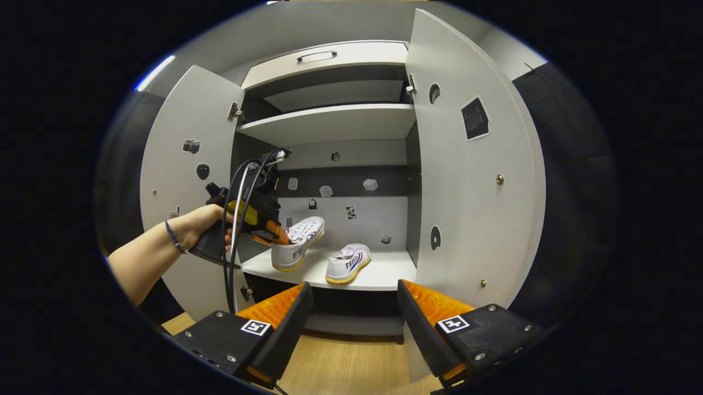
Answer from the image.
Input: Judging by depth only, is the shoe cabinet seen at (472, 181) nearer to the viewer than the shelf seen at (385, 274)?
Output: Yes
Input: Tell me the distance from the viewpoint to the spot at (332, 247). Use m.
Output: 0.634
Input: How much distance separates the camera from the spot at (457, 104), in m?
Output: 0.142
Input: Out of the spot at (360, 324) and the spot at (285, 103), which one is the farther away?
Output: spot at (285, 103)
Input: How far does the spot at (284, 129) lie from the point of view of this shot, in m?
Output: 0.460
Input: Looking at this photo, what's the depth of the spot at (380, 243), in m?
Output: 0.630
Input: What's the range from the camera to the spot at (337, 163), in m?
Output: 0.626
